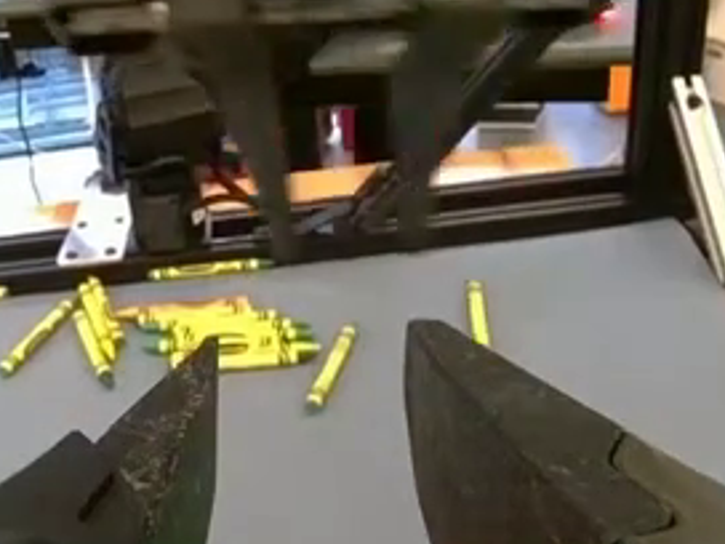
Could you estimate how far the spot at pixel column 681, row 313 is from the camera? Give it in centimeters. 57.1 cm
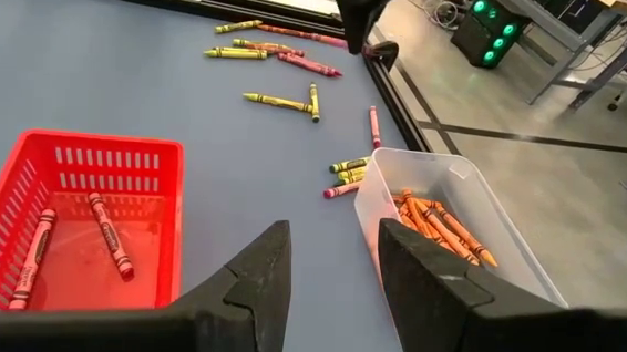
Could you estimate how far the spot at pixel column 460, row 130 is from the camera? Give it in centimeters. 230.0 cm
